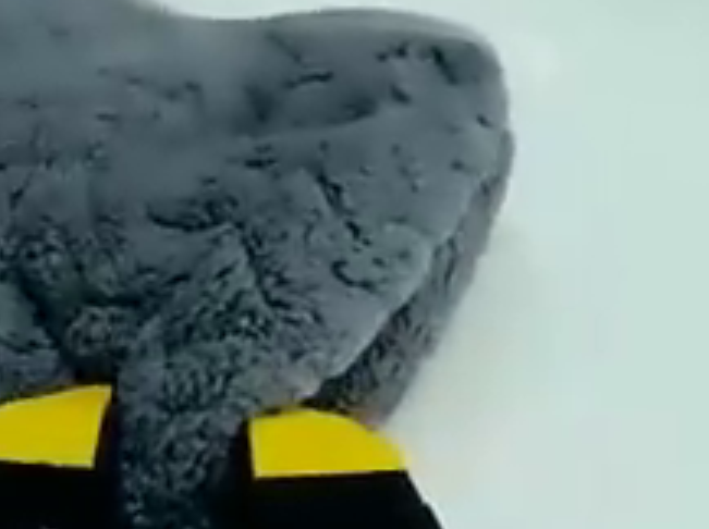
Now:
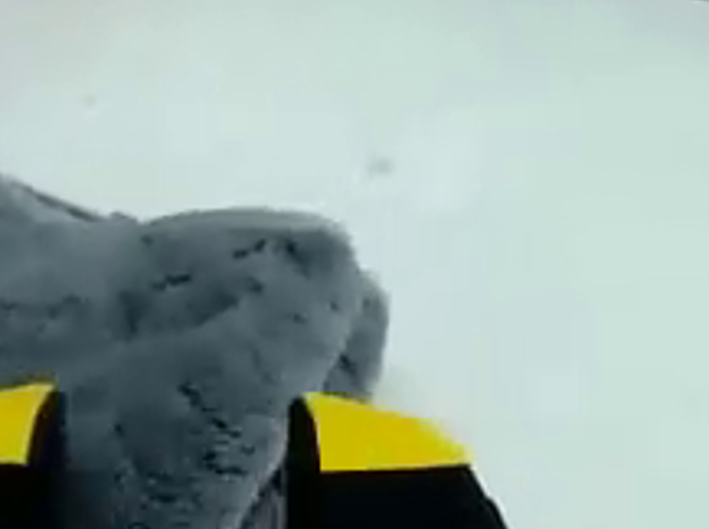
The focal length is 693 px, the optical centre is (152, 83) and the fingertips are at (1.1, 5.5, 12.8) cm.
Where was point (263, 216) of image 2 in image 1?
[406, 20]
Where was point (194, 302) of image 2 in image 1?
[330, 102]
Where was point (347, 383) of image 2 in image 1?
[480, 213]
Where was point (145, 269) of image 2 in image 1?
[273, 65]
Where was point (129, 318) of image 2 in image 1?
[256, 112]
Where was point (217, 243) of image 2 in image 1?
[354, 43]
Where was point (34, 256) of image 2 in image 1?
[147, 41]
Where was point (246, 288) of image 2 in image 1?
[387, 94]
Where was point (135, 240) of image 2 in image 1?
[260, 36]
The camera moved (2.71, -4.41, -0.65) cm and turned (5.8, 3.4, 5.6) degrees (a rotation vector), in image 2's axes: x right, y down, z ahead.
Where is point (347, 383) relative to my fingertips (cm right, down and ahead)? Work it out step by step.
Match in image 1: (480, 213)
Lens distortion: too large to triangulate
Depth by eye ≈ 16.9 cm
Right of the camera ≈ 5.3 cm
Down from the camera ≈ 8.1 cm
From the fingertips = (right, down, depth) − fingertips = (5.3, 8.1, 16.9) − (1.1, 5.5, 12.8) = (4.2, 2.6, 4.1) cm
Would the fingertips close on that exact spot? no
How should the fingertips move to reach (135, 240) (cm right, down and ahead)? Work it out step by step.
Match in image 1: (260, 36)
Lens distortion: small
Corrected for the turn = (260, 36) rotated by (-5.8, -3.4, -5.6) degrees = (216, 98)
Parallax in y = 98 − 240 = -142 px
Pixels from centre = 98 − 83 = 15 px
Depth = (focal length × move down − pixels from centre × move ahead) / parallax = (693 × (-4.41) − 15 × (-0.65)) / (-142) = (-3056.13 − (-9.75)) / (-142) = -3046.38 / (-142) = 21.5 cm
Right of the camera = (x − centre x) × depth / focal length = (135 − 152) × 21.5 / 693 = -0.5 cm
Down from the camera = (y − centre y) × depth / focal length = (240 − 83) × 21.5 / 693 = 4.9 cm
From the fingertips = (right, down, depth) − fingertips = (-0.5, 4.9, 21.5) − (1.1, 5.5, 12.8) = (-1.6, -0.6, 8.7) cm
Would the fingertips close on that exact spot? no
